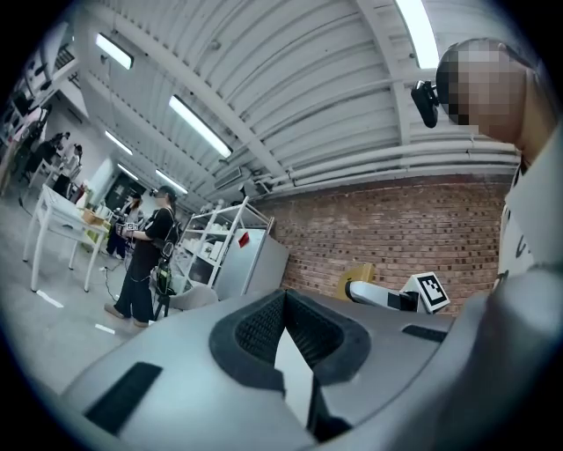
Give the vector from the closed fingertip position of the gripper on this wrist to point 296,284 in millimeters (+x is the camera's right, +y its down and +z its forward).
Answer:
(138, 691, 1471)

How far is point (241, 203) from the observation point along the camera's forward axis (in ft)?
7.01

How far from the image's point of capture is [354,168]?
154.6cm

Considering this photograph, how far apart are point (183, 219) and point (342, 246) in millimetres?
6496

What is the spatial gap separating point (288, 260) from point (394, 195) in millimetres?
1615

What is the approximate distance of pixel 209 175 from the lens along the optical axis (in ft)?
10.67

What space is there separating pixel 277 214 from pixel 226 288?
1.53 m

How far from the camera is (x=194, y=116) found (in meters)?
1.34

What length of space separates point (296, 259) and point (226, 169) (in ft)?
8.80

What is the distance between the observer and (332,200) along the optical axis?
187.0 cm

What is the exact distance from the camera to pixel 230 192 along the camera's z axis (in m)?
3.19

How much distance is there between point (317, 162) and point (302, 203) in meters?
0.76

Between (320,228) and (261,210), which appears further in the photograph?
(261,210)

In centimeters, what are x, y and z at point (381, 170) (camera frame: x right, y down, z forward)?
(126.7, -71.0, 144.7)

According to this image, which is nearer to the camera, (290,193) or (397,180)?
(397,180)

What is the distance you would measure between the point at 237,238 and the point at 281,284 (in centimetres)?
83.7

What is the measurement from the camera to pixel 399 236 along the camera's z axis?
1.15 metres

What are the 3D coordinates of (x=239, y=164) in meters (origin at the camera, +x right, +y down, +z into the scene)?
(-0.974, -1.320, 2.683)

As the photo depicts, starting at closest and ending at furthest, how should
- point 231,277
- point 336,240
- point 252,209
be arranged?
point 231,277
point 336,240
point 252,209

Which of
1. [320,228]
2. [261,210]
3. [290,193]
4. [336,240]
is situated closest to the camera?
[336,240]

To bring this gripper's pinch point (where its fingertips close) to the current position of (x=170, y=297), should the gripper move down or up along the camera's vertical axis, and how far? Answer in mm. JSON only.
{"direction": "down", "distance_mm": 571}

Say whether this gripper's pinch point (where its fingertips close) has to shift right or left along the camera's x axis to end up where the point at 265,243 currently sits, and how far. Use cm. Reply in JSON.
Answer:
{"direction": "left", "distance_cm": 21.3}

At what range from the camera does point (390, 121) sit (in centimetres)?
111.1

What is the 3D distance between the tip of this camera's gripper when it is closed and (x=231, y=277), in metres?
1.44

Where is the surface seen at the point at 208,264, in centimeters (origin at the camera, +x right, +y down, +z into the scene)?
(-120.1, 63.9, 191.2)

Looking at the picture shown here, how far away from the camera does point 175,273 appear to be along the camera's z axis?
206.5 cm
